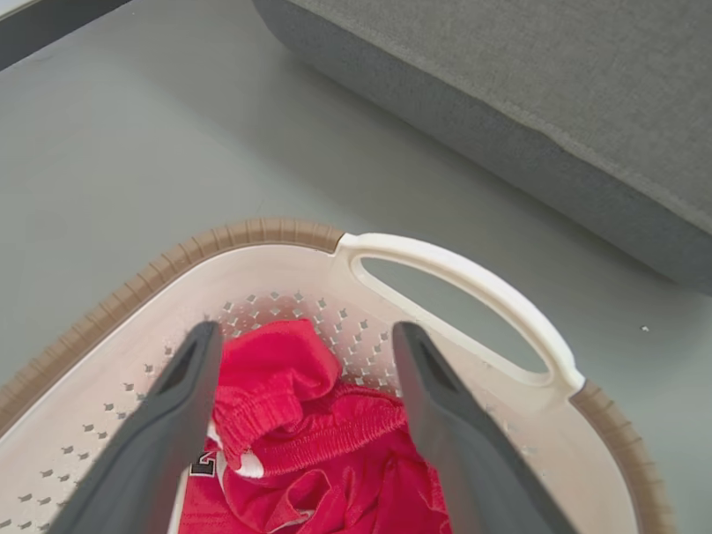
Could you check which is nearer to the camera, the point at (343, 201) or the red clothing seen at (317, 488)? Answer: the red clothing seen at (317, 488)
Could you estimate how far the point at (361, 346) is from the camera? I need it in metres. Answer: 0.242 m
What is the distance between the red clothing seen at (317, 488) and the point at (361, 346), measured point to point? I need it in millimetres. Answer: 85 mm
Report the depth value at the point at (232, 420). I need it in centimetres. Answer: 20.1 cm
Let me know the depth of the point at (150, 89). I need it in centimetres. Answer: 49.9 cm
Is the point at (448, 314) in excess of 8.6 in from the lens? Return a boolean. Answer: true
